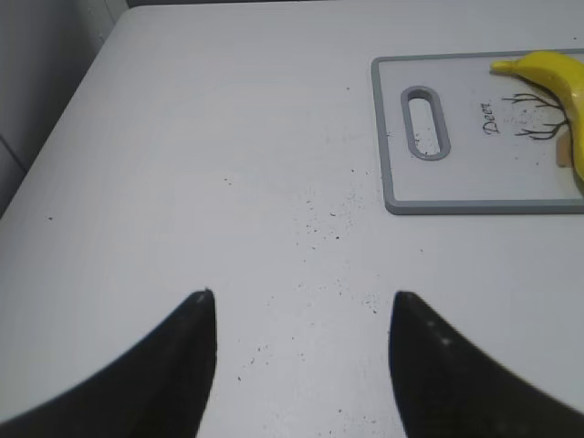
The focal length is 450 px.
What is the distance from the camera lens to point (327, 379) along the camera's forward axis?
1.056 ft

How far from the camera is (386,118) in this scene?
1.567ft

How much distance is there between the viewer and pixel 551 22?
0.57 m

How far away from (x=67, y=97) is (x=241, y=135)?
0.29 metres

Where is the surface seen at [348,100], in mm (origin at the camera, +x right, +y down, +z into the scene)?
(60, -118, 507)

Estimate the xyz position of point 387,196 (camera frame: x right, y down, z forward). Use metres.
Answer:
(0.085, -0.008, 0.410)

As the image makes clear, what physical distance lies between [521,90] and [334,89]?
0.660 feet

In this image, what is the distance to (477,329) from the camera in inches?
13.24

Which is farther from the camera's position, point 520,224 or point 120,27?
point 120,27

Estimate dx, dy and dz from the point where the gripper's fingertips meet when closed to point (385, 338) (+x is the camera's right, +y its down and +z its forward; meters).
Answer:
(0.066, 0.067, 0.218)

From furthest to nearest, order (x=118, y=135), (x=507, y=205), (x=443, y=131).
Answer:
(x=118, y=135) > (x=443, y=131) > (x=507, y=205)

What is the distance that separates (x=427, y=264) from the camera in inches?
14.69

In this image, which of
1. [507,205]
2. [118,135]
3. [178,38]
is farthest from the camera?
[178,38]

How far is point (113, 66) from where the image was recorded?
0.58 metres

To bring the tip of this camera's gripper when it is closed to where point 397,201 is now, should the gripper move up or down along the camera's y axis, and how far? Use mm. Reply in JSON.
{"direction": "up", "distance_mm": 36}

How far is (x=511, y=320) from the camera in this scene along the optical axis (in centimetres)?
33.9

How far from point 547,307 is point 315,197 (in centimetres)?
20.9

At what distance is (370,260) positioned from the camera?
0.38m

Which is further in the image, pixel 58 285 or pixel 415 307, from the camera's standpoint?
pixel 58 285

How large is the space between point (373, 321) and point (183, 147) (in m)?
0.27

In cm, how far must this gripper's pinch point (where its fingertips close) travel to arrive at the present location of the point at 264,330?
23.8

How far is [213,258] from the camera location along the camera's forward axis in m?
0.39

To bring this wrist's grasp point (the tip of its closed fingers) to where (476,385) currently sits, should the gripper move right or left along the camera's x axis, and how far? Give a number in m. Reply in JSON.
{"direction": "right", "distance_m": 0.028}

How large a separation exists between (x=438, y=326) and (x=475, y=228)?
32.1 cm

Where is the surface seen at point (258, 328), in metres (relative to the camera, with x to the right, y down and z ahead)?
(-0.028, 0.096, 0.350)
